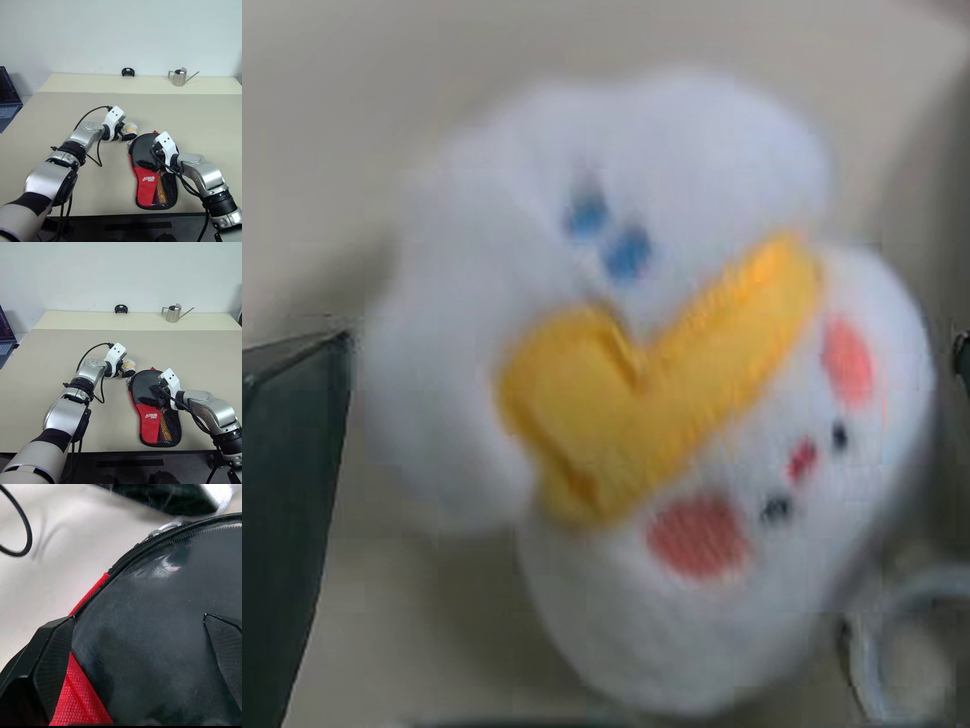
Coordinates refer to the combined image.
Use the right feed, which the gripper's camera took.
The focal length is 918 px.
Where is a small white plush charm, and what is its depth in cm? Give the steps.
Position in the image: (645, 396)
Edge pixels: (449, 145), (854, 570)
Apparent size = sqrt((854 - 449)^2 + (570 - 145)^2) = 587 px
Real size: about 6.6 cm
Distance from the camera = focal length * real size / apparent size = 918 * 6.6 / 587 = 10.3 cm
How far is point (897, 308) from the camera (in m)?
0.110
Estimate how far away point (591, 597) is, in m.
0.100
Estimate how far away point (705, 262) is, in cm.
9.8
